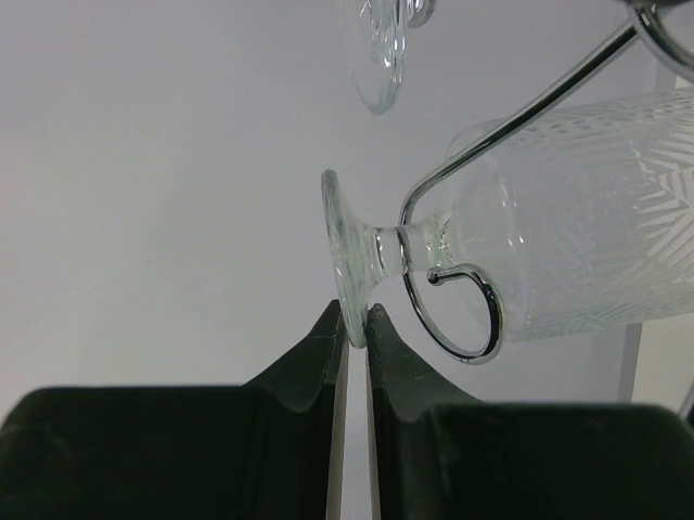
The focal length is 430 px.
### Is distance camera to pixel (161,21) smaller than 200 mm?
nope

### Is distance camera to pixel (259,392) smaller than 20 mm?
nope

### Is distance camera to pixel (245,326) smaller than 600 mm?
yep

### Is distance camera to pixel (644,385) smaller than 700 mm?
yep

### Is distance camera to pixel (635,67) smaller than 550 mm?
yep

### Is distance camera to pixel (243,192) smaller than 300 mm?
nope

